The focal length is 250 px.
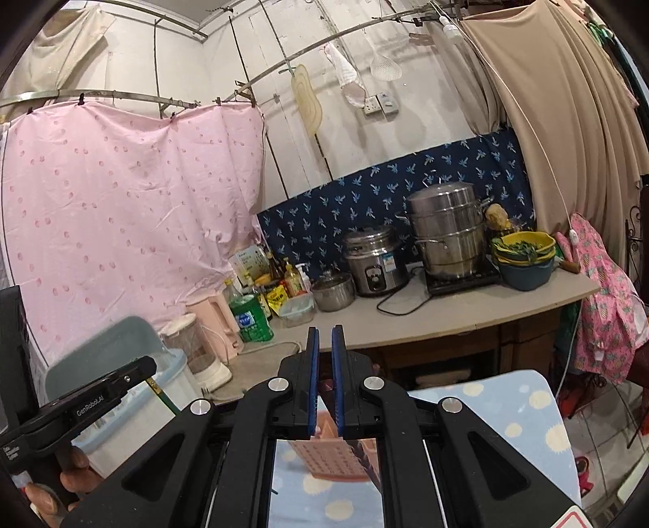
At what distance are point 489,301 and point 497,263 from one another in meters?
0.169

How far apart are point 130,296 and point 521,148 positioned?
63.59 inches

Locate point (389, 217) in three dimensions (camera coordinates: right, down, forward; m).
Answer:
(0.305, -0.266, 1.169)

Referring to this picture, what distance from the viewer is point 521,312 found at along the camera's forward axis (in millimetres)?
561

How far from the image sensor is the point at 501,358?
744mm

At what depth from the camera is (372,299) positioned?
103.5 centimetres

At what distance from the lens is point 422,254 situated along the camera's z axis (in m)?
0.901

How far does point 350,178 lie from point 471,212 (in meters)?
0.622

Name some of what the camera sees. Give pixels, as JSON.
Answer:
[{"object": "dark stick", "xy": [367, 463]}]

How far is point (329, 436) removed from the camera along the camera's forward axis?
360mm

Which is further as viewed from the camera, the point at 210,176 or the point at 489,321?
the point at 210,176

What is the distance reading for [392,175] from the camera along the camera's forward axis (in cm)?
108.9

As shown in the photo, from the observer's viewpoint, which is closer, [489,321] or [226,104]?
[489,321]

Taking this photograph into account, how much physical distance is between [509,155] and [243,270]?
1420 millimetres

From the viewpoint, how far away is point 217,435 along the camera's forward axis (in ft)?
0.192

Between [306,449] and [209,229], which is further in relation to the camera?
[209,229]

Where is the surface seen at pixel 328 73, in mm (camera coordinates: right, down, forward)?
(12, -1119, 1084)

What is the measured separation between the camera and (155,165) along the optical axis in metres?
0.797
